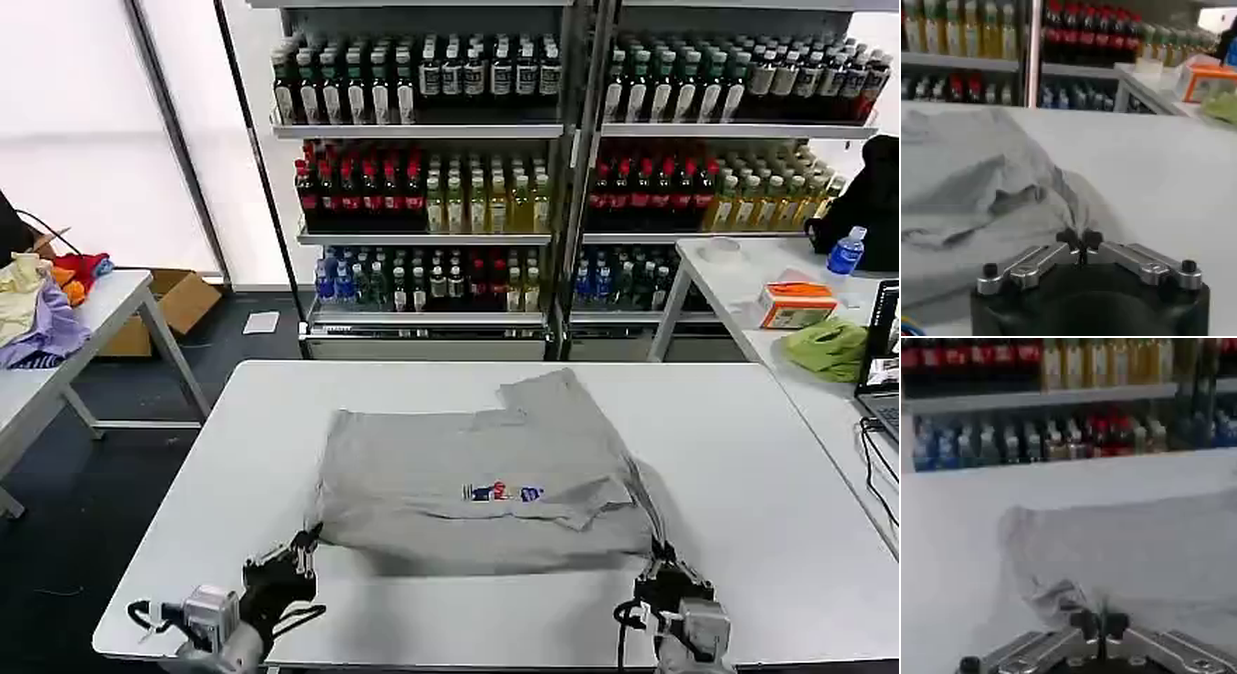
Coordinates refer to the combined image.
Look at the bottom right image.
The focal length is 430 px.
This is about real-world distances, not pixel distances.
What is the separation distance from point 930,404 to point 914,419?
0.263 meters

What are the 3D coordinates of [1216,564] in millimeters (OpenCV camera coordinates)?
(145, 57, 417)

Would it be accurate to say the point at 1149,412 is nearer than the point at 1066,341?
No

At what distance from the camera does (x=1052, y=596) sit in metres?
0.376

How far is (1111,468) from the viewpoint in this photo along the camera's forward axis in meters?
0.631

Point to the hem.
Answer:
(1069,595)

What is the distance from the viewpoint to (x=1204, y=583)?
0.390 metres

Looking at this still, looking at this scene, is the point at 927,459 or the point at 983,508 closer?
the point at 983,508

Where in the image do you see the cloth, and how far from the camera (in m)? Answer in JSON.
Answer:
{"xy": [1201, 551], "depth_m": 0.439}

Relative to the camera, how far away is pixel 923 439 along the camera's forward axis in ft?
4.703

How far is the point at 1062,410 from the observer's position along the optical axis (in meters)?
1.604

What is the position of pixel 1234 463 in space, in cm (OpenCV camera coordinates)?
(24.8, -6.4, 63.8)

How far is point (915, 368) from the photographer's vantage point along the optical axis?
128.8cm

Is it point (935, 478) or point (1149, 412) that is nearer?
point (935, 478)

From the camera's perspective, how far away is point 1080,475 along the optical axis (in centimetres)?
61.1

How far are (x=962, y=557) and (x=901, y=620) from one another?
97 millimetres

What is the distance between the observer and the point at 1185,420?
1.384 meters

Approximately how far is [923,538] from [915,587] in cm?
9.1
